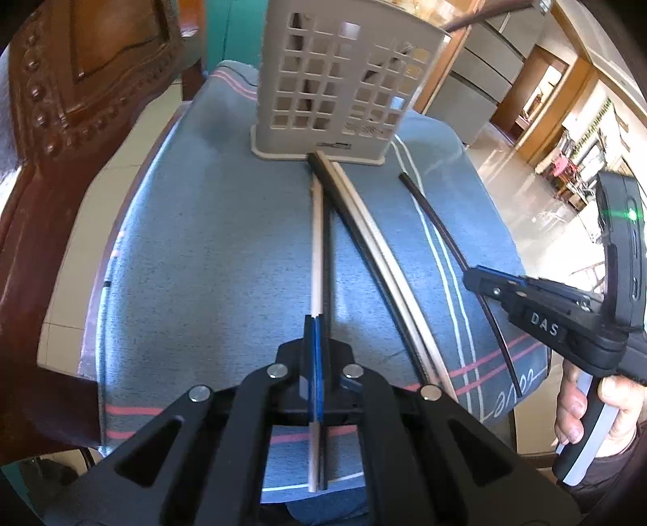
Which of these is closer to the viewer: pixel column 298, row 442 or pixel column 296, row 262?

pixel column 298, row 442

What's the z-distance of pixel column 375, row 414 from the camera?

5.7 centimetres

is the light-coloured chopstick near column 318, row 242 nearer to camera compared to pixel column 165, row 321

no

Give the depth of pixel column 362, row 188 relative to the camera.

21.1 centimetres

